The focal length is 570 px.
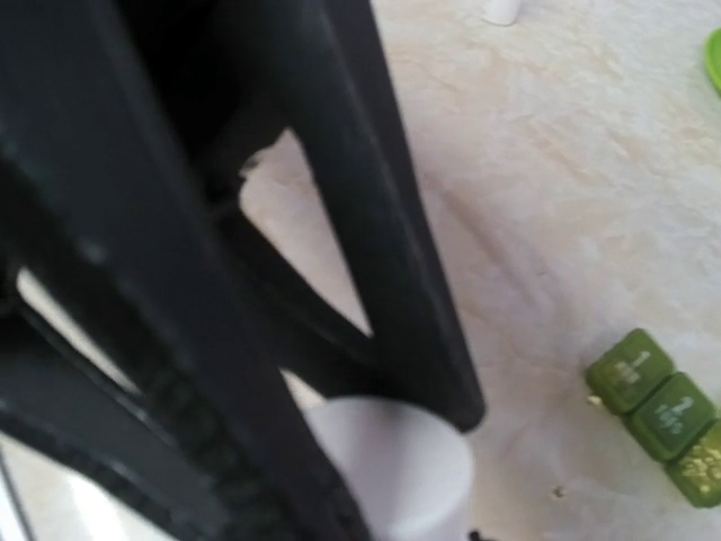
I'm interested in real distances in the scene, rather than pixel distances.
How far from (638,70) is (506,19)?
0.373 feet

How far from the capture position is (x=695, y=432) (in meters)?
0.241

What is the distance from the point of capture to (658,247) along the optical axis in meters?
0.326

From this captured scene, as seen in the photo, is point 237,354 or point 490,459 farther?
point 490,459

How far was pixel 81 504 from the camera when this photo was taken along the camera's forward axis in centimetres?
24.8

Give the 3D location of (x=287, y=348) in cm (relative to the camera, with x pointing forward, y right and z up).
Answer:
(9.9, -1.2, -1.4)

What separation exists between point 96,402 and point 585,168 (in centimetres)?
35.5

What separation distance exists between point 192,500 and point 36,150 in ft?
0.139

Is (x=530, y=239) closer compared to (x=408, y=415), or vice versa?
(x=408, y=415)

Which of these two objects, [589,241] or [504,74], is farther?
[504,74]

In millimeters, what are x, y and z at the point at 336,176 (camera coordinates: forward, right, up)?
(79, -3, 13)

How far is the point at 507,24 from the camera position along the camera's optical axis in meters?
0.441

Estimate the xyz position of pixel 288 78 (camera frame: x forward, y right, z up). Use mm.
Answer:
(79, -9, 27)

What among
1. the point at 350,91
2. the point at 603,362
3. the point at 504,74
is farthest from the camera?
the point at 504,74

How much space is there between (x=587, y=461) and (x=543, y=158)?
196mm

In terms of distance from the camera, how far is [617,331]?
0.297m

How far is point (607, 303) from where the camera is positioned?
12.05 inches

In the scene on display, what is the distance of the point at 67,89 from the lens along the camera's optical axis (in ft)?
0.135

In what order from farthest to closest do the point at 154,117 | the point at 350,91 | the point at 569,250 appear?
the point at 569,250
the point at 350,91
the point at 154,117

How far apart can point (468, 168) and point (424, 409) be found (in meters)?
0.293

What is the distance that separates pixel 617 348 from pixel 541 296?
0.056 meters

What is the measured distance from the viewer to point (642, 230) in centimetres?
33.3

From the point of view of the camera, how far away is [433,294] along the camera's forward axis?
0.079 meters
